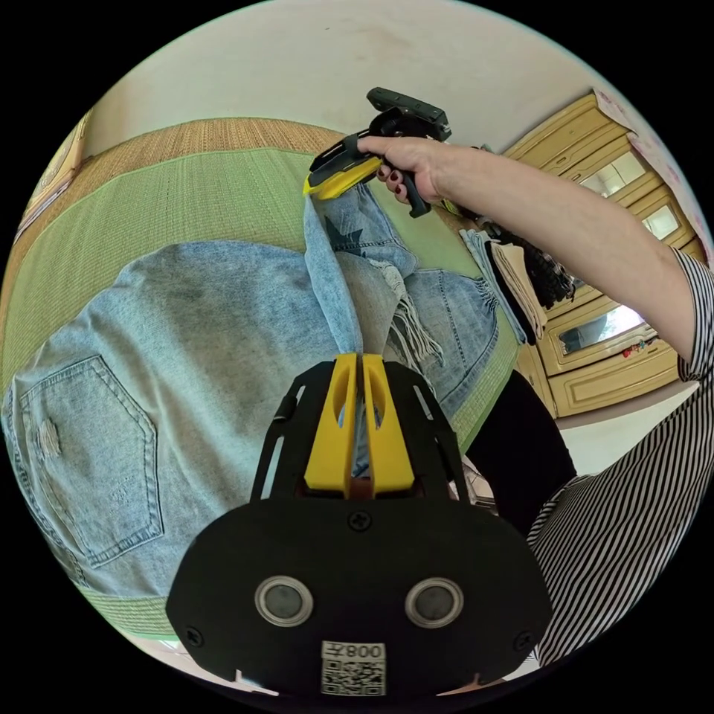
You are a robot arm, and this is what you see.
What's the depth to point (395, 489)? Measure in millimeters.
approximately 61 millimeters

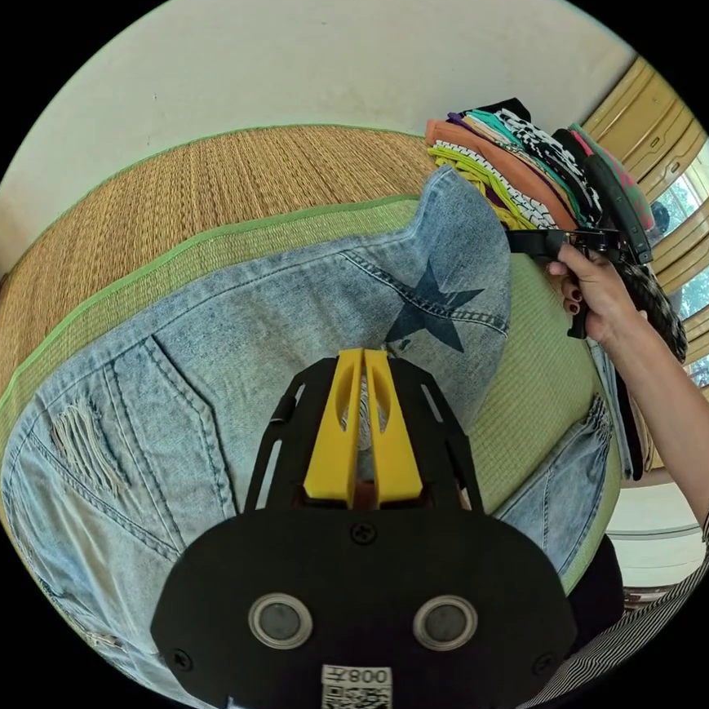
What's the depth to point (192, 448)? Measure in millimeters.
approximately 132 millimeters

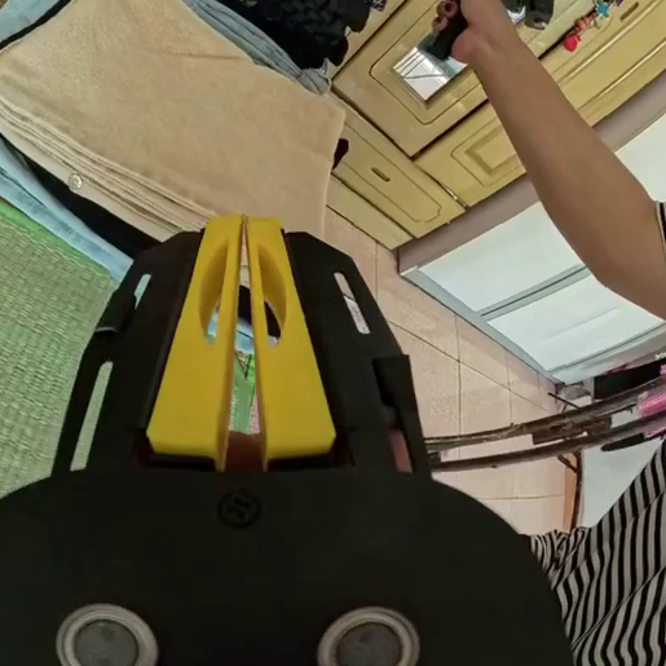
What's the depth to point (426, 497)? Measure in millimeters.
approximately 62 millimeters

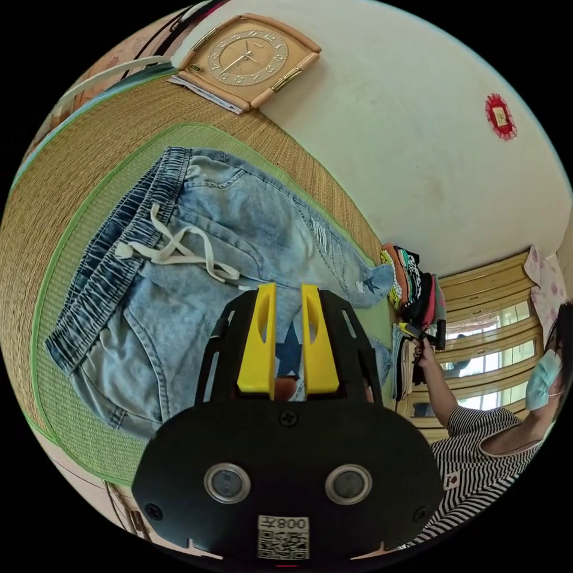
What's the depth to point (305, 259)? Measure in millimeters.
approximately 366 millimeters

